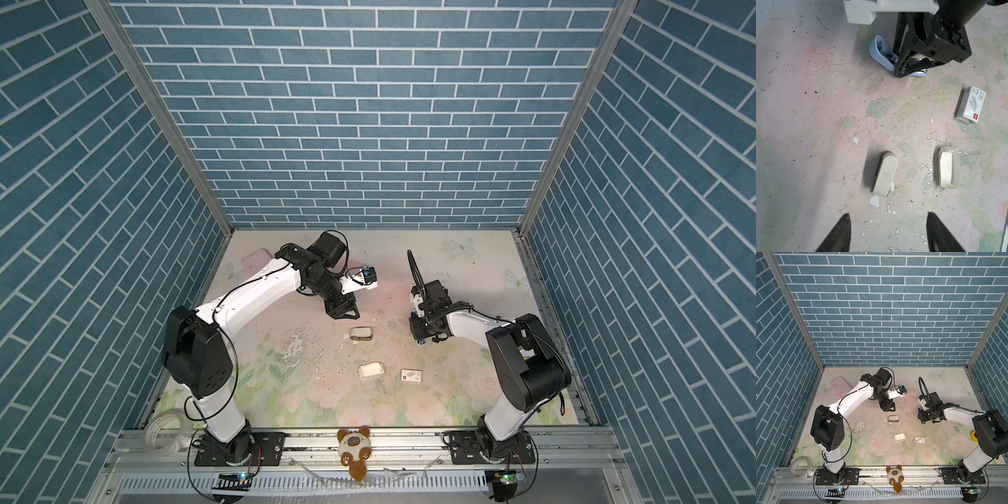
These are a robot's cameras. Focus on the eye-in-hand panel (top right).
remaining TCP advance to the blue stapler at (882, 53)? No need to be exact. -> 19 cm
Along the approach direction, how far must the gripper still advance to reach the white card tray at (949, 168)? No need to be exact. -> 13 cm
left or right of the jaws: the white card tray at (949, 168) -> right
